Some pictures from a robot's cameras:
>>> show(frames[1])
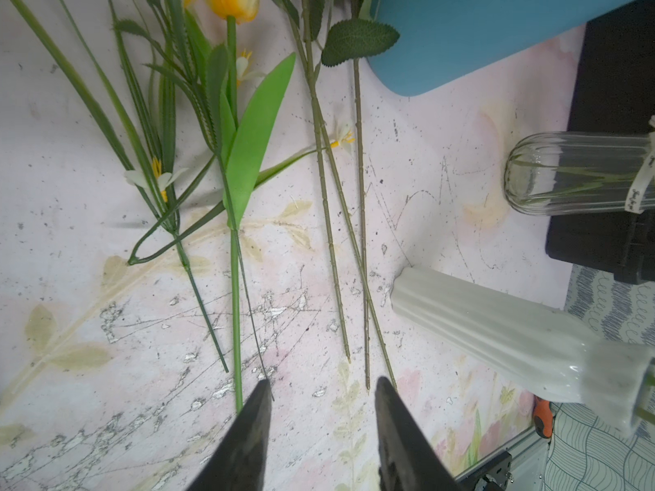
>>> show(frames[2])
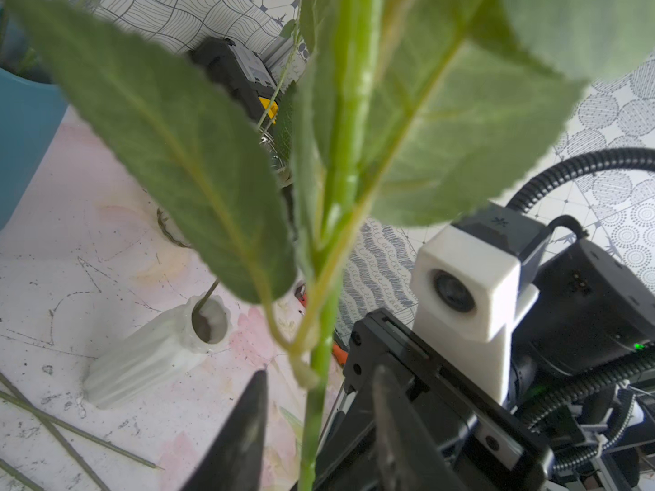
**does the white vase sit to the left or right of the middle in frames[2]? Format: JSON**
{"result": "left"}

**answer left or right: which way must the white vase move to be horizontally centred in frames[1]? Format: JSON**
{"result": "left"}

